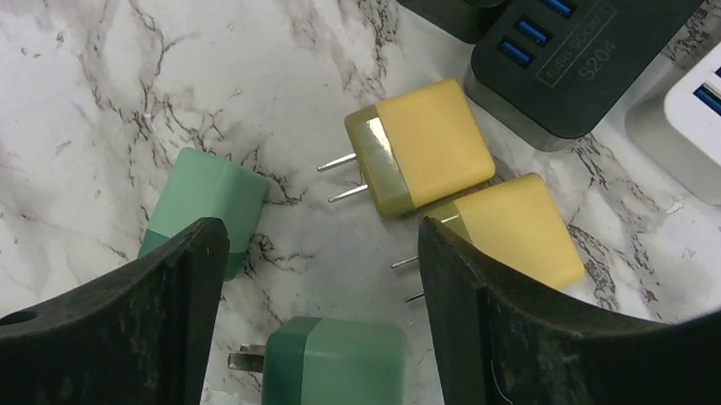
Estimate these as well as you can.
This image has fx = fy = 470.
Operator: How far are the gripper fingertips from the white plastic power strip seen at 710,129? Use mm.
Robot: About 130 mm
